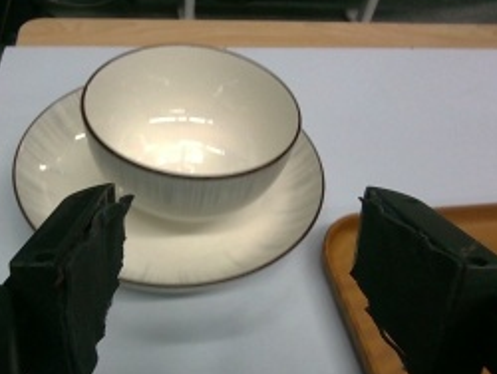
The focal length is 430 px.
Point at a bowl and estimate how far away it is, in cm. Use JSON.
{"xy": [191, 116], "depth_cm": 28.2}
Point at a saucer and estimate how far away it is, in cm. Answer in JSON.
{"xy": [185, 255], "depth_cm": 24.0}
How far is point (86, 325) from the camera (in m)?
0.079
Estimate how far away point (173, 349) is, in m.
0.212
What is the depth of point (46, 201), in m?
0.247
